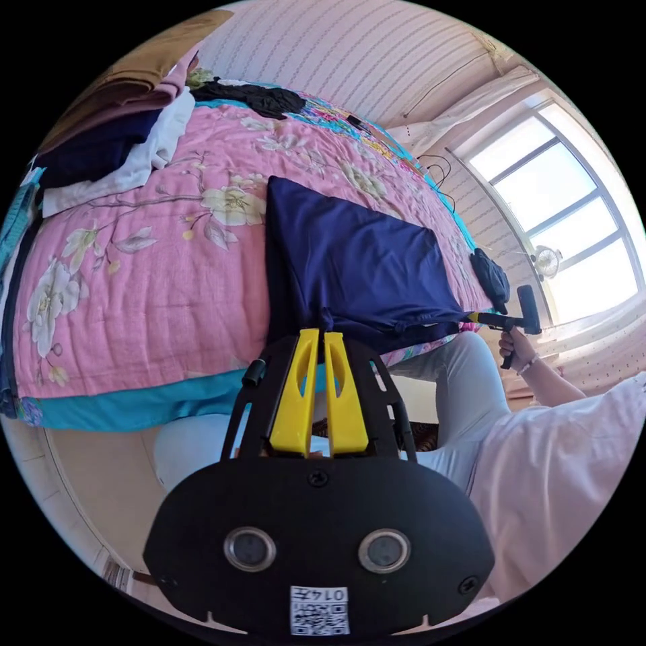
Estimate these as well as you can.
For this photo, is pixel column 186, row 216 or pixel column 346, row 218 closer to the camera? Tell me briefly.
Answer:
Pixel column 186, row 216 is closer.
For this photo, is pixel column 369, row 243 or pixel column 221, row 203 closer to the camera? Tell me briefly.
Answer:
Pixel column 221, row 203 is closer.
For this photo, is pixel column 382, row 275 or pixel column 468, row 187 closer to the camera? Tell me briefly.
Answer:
Pixel column 382, row 275 is closer.
